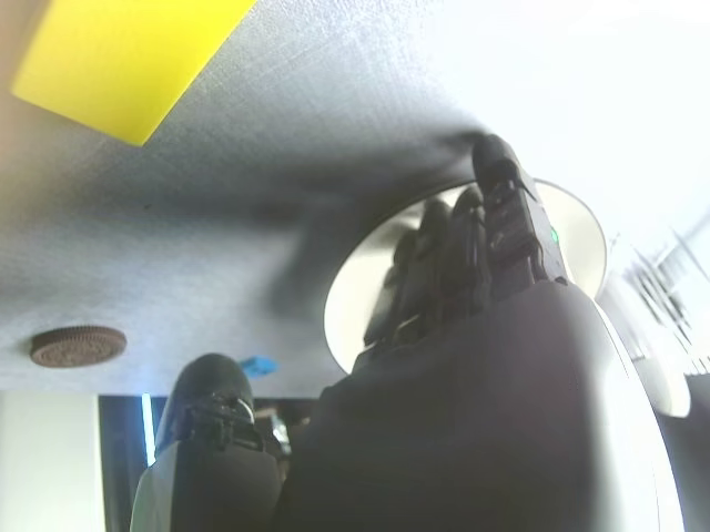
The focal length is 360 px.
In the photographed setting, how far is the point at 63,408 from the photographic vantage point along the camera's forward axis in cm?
47.5

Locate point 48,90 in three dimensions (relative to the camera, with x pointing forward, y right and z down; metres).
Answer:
(0.075, -0.070, -0.041)

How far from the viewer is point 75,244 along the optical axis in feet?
0.46

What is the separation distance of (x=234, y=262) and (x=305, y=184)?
61mm

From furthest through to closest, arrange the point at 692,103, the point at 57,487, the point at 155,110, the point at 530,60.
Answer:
1. the point at 57,487
2. the point at 692,103
3. the point at 530,60
4. the point at 155,110

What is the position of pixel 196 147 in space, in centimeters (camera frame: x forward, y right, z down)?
(12.1, -6.1, -4.5)

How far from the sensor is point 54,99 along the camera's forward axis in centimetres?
7.7

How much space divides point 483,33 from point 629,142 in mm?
129

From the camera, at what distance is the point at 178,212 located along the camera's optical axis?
14.4cm

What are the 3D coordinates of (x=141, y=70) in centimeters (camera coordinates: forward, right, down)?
(7.8, -5.1, -4.6)

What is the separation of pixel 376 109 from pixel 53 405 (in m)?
0.59

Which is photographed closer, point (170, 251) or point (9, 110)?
point (9, 110)

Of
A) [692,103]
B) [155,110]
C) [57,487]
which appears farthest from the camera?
[57,487]

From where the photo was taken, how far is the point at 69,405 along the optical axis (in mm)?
480

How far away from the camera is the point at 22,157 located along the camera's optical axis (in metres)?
0.10

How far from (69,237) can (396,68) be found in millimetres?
136

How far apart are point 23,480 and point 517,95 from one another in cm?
63.4

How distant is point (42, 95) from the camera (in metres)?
0.07

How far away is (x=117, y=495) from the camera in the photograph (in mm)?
454

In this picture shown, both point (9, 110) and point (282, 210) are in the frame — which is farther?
point (282, 210)

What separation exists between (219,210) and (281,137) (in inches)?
1.71

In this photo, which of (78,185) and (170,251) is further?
(170,251)

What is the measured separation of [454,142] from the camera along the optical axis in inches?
6.27
